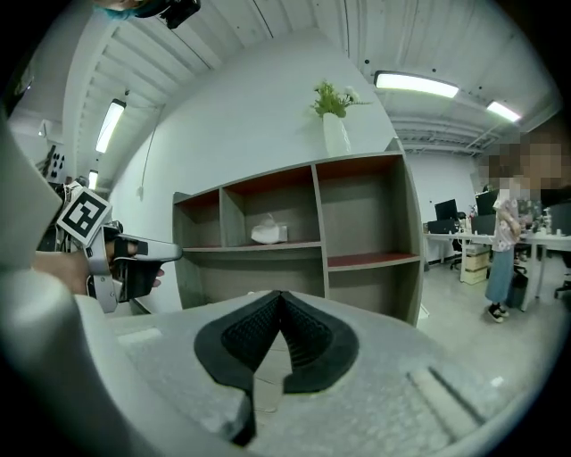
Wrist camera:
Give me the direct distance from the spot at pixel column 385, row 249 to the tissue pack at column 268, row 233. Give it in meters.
0.384 meters
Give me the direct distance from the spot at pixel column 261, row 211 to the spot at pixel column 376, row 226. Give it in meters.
0.413 meters
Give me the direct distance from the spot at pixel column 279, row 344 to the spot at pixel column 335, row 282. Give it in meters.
0.282 meters
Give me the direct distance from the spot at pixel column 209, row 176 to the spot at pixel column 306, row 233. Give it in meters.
0.562 meters
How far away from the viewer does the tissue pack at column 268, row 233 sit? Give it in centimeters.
40.3 centimeters
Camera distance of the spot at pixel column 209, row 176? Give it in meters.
0.617 meters
